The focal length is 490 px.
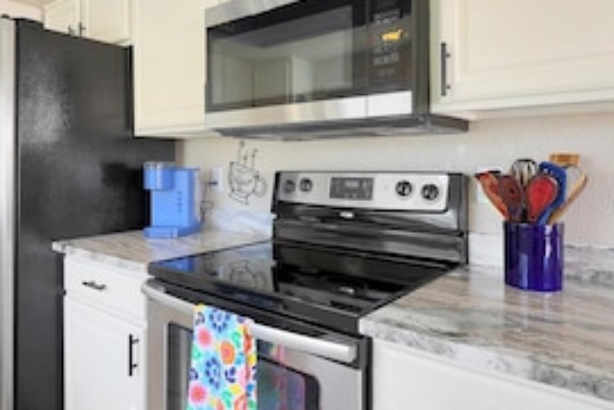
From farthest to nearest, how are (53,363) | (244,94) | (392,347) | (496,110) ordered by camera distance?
(53,363)
(244,94)
(496,110)
(392,347)

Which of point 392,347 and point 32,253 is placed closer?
point 392,347

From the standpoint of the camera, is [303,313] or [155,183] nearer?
[303,313]

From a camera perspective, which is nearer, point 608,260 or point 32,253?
point 608,260

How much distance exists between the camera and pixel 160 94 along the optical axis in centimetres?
191

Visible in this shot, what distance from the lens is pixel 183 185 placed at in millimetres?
1991

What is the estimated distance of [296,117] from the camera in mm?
1421

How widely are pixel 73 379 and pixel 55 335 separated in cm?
18

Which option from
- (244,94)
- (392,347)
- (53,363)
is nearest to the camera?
(392,347)

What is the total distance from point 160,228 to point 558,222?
141cm

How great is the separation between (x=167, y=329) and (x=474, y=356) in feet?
2.85

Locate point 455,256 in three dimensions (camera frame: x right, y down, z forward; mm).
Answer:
(424, 138, 1449)

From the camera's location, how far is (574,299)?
45.1 inches

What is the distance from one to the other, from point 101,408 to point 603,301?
1.56 m

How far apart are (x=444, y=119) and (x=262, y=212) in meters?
0.92

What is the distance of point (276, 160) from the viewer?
197 cm

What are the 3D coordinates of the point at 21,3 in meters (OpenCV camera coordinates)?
(-1.57, -1.12, 2.57)

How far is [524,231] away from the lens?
1197mm

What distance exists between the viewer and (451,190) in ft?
4.75

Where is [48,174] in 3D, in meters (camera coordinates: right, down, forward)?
(-0.98, -0.12, 1.82)

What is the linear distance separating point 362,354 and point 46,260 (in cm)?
138

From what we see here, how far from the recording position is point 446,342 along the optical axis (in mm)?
897

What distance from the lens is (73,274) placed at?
5.95 feet
